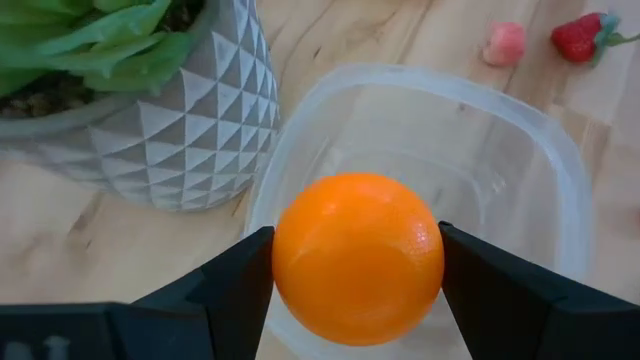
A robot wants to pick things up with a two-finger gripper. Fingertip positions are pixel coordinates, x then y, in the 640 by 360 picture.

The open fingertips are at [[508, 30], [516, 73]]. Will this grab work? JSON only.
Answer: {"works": true}

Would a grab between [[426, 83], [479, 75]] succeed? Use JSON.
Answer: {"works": false, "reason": "misses"}

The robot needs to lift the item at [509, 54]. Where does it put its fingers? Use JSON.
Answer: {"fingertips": [[472, 34], [530, 69]]}

